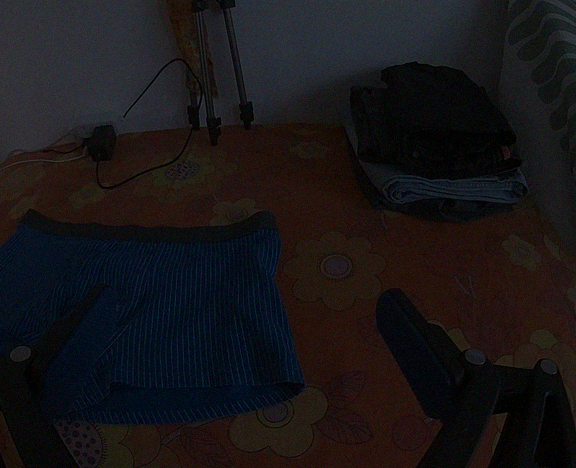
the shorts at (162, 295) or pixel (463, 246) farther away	Pixel (463, 246).
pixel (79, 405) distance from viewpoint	0.176 m.
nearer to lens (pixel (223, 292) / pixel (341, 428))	Pixel (341, 428).
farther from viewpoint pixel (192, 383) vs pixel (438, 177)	Pixel (438, 177).
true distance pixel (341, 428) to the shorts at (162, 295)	0.191 m.
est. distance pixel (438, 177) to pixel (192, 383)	0.348 m.
